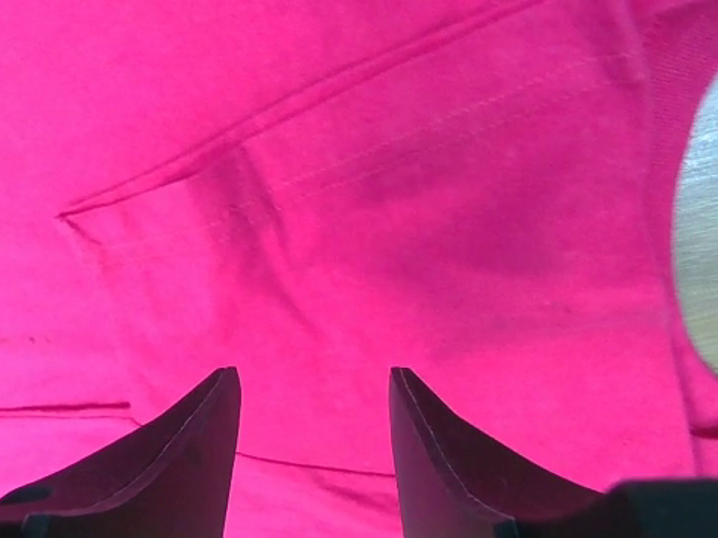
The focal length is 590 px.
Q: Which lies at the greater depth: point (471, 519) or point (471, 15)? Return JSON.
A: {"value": "point (471, 15)"}
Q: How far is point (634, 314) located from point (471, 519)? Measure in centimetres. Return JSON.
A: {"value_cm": 14.9}
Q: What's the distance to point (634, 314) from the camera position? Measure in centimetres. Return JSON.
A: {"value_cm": 18.9}
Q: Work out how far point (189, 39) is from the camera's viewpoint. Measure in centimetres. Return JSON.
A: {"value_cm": 17.4}
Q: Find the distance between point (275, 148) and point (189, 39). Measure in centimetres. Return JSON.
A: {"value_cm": 3.9}
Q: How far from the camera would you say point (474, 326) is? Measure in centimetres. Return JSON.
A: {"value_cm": 20.2}
